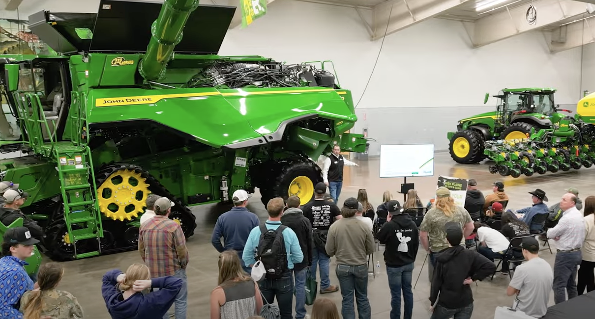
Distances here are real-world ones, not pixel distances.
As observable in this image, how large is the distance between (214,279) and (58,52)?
4905mm

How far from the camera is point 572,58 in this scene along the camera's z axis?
28578mm

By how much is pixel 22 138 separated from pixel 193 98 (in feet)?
9.37

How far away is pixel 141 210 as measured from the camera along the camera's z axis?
7.89 m

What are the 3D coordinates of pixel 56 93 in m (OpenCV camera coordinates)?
(-4.05, -1.11, 8.22)

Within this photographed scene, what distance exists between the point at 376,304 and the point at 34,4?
1292 cm

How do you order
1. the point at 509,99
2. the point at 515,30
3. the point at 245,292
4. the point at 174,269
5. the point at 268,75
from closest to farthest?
the point at 245,292
the point at 174,269
the point at 268,75
the point at 509,99
the point at 515,30

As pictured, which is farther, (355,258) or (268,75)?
(268,75)

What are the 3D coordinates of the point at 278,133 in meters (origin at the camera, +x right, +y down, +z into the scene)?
(-0.33, -0.46, 8.65)

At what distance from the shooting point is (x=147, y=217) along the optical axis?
529 cm

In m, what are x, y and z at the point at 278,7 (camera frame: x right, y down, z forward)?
(-0.72, -5.65, 18.19)

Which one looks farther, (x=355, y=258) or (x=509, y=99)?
(x=509, y=99)

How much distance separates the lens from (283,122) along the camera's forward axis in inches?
348

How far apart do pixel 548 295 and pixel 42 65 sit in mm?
7893

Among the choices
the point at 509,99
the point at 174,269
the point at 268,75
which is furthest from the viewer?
the point at 509,99

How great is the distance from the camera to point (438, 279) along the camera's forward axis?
14.0ft

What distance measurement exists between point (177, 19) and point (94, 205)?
2963mm

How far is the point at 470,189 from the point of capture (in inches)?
302

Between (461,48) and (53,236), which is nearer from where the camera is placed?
(53,236)

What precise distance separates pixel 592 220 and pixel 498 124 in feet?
41.8

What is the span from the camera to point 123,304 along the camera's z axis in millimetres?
3309

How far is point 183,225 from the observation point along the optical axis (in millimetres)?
8484

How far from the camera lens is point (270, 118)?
351 inches
